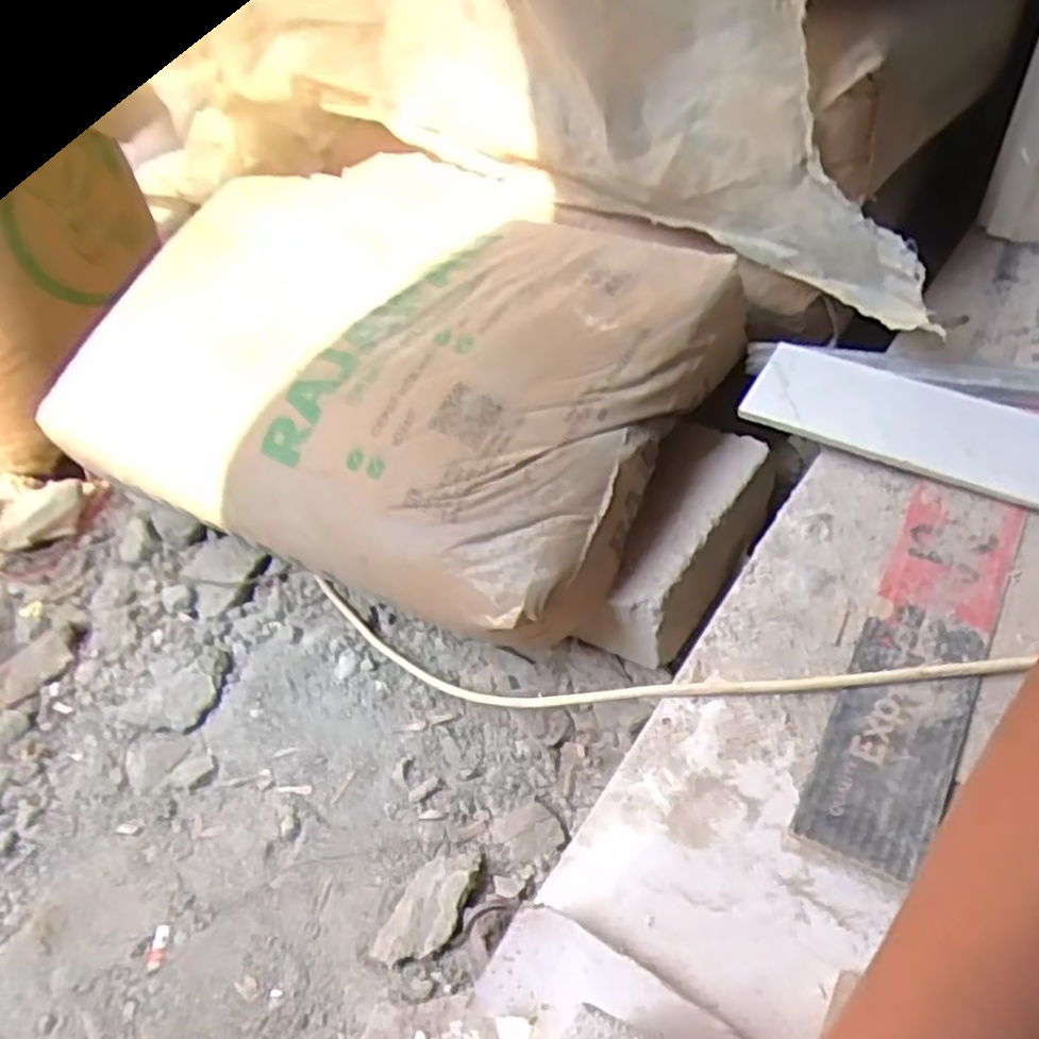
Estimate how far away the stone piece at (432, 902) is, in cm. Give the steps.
Edge pixels: (465, 852), (394, 967)
True size ≈ 8.8 cm
Size in the image = sqrt((465 - 394)^2 + (967 - 852)^2) = 135 px
Focal length ≈ 790 px
Depth = focal length * true size / size in the image = 790 * 8.8 / 135 = 51.5 cm
